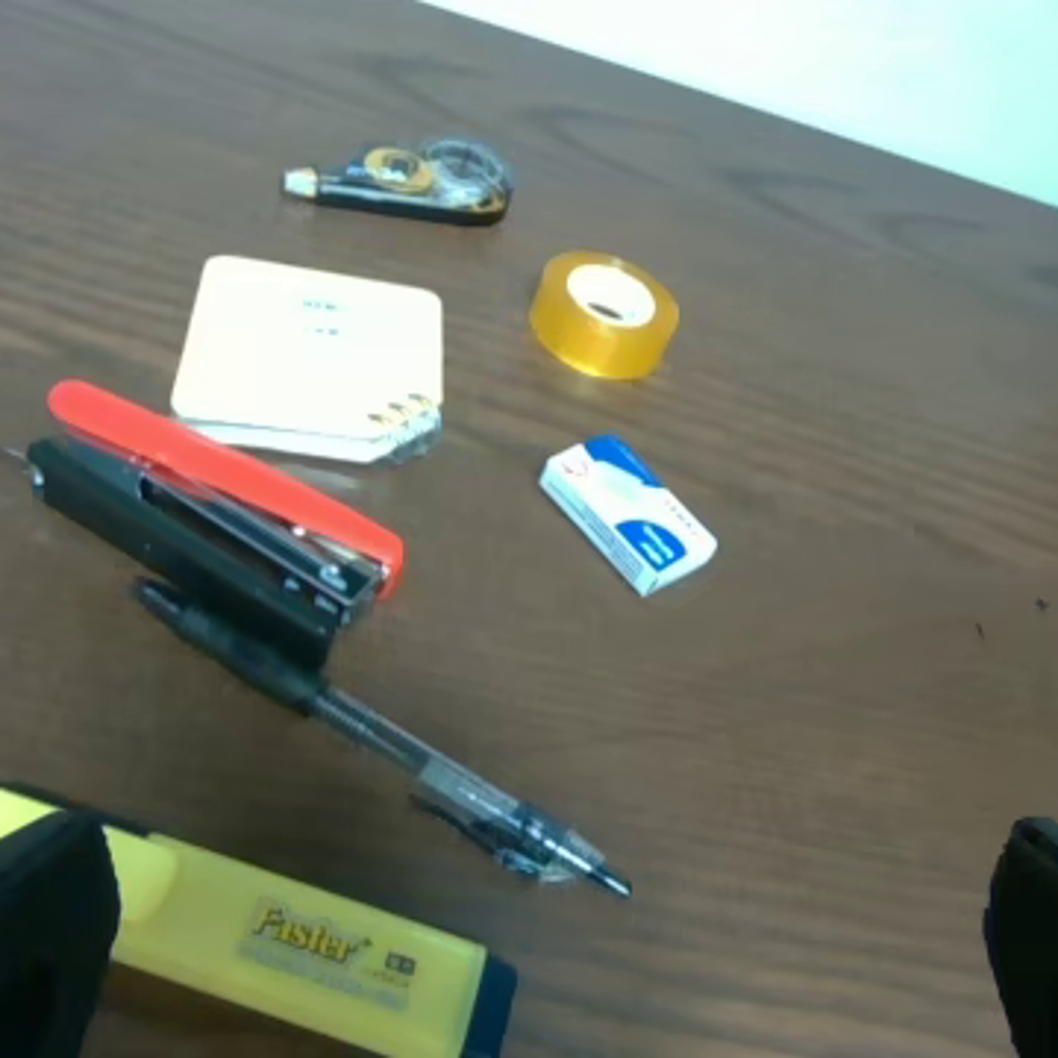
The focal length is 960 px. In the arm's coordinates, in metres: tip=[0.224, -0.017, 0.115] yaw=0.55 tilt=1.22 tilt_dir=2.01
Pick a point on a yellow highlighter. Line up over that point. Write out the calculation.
Yellow highlighter: pixel (265, 941)
Going straight down, the gripper lands: below the image
Error right in the image ~ -0.021 m
Error up in the image ~ 0.028 m
Image right, in the arm's axes = (cos(yaw), sin(yaw)) = (cos(0.55), sin(0.55)) = (0.853, 0.523)
Image up, in the arm's axes = (-sin(yaw), cos(yaw)) = (-0.523, 0.853)
Move = error right * image right + error up * image up = -0.021 * (0.853, 0.523) + 0.028 * (-0.523, 0.853) = (-0.033, 0.013) m
Target = tip + move = (0.224, -0.017) + (-0.033, 0.013) = (0.191, -0.004) m
Length of the move = sqrt((-0.033)**2 + 0.013**2) = 0.035 m
Lined up to begin with (within 0.02 m)? 0.035 >= 0.02, so no
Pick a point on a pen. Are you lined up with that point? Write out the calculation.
Pen: pixel (533, 847)
Going straight down, the gripper lands: below the image
Error right in the image ~ 0.036 m
Error up in the image ~ 0.058 m
Image right, in the arm's axes = (cos(yaw), sin(yaw)) = (cos(0.55), sin(0.55)) = (0.853, 0.523)
Image up, in the arm's axes = (-sin(yaw), cos(yaw)) = (-0.523, 0.853)
Move = error right * image right + error up * image up = 0.036 * (0.853, 0.523) + 0.058 * (-0.523, 0.853) = (0.000, 0.068) m
Target = tip + move = (0.224, -0.017) + (0.000, 0.068) = (0.224, 0.051) m
Length of the move = sqrt(0.000**2 + 0.068**2) = 0.068 m
Lined up (within 0.02 m)? 0.068 >= 0.02, so no
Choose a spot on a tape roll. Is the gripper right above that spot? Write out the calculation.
Tape roll: pixel (606, 312)
Going straight down, the gripper lands: below the image
Error right in the image ~ 0.057 m
Error up in the image ~ 0.265 m
Image right, in the arm's axes = (cos(yaw), sin(yaw)) = (cos(0.55), sin(0.55)) = (0.853, 0.523)
Image up, in the arm's axes = (-sin(yaw), cos(yaw)) = (-0.523, 0.853)
Move = error right * image right + error up * image up = 0.057 * (0.853, 0.523) + 0.265 * (-0.523, 0.853) = (-0.090, 0.256) m
Target = tip + move = (0.224, -0.017) + (-0.090, 0.256) = (0.134, 0.239) m
Length of the move = sqrt((-0.090)**2 + 0.256**2) = 0.271 m
Lined up (within 0.02 m)? 0.271 >= 0.02, so no
